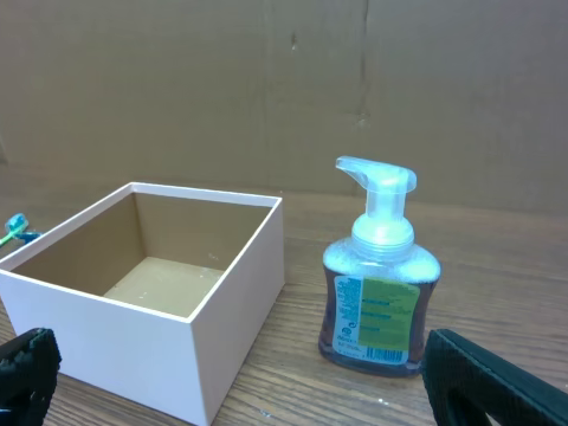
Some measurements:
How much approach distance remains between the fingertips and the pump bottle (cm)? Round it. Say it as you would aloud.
sixteen centimetres
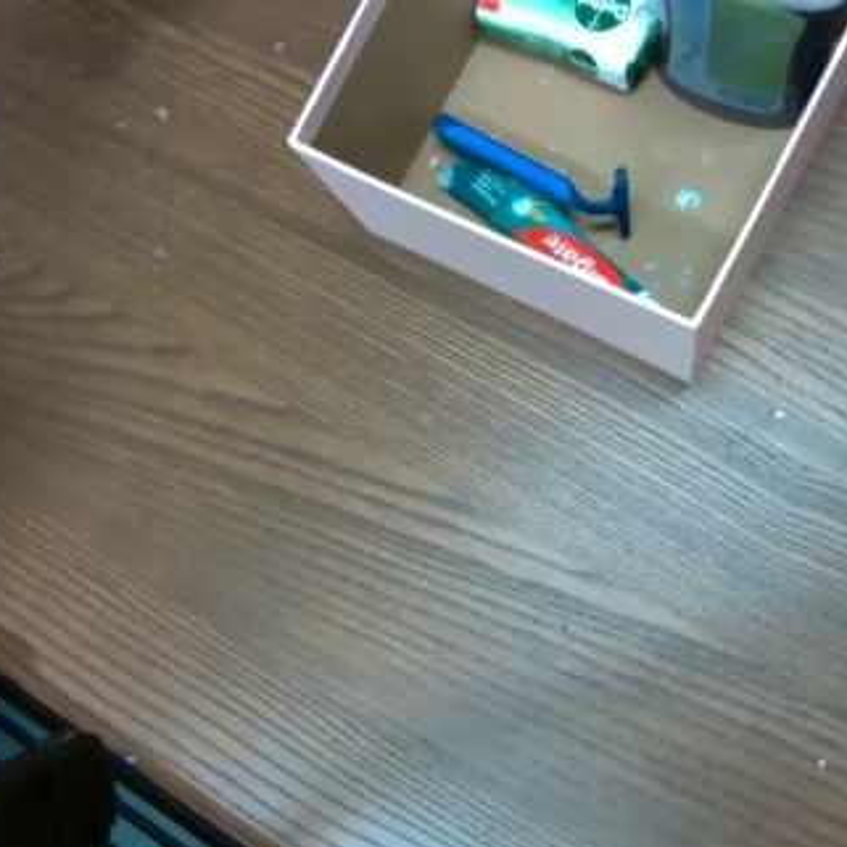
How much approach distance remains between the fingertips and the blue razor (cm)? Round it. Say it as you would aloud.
thirty-seven centimetres
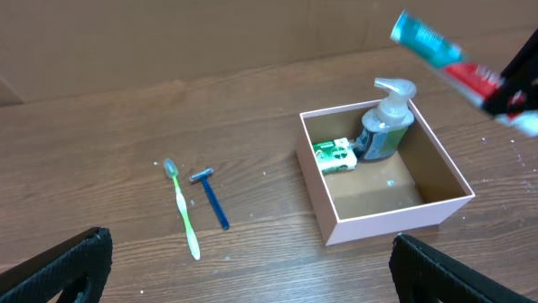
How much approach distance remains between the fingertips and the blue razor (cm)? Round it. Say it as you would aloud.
thirty-seven centimetres
